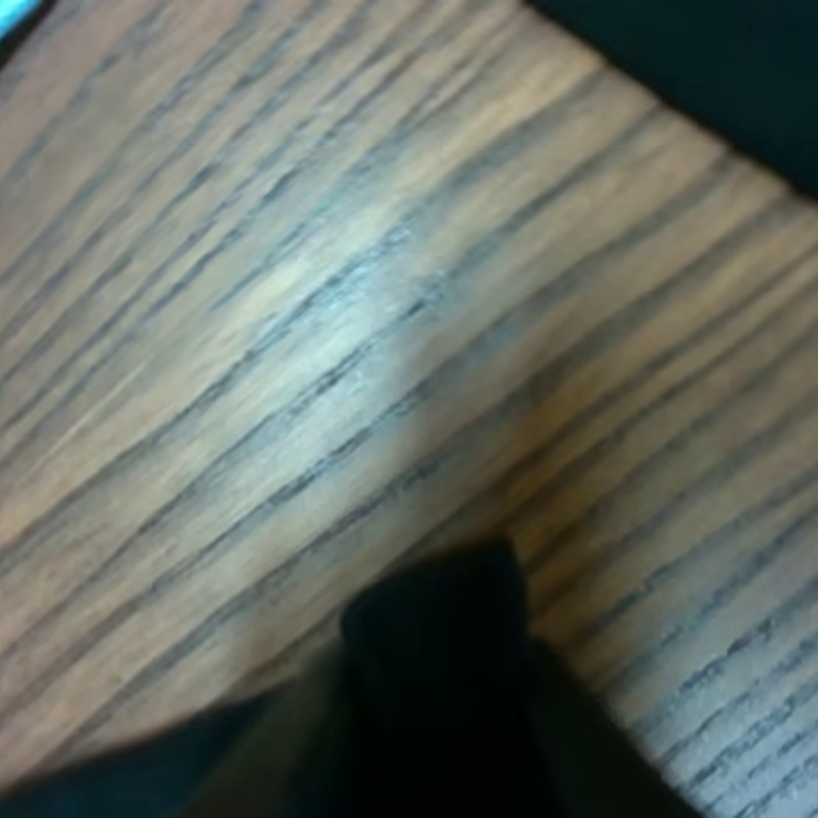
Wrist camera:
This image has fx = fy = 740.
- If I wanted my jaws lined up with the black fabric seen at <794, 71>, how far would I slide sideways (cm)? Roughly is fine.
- 4 centimeters to the right
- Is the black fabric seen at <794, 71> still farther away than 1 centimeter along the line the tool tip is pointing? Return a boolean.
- true
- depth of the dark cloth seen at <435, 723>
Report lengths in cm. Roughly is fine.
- 10 centimeters
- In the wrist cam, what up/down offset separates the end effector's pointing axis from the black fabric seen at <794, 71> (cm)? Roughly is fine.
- 7 centimeters up
